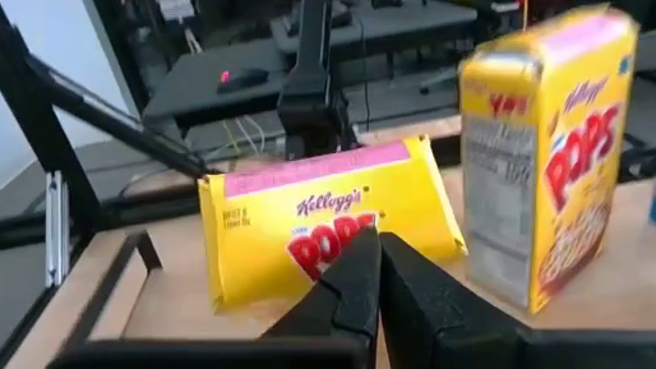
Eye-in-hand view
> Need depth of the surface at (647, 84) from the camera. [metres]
2.82
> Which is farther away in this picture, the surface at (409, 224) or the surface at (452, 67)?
surface at (452, 67)
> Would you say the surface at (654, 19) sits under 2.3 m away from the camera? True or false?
False
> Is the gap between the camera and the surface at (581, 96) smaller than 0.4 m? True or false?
True
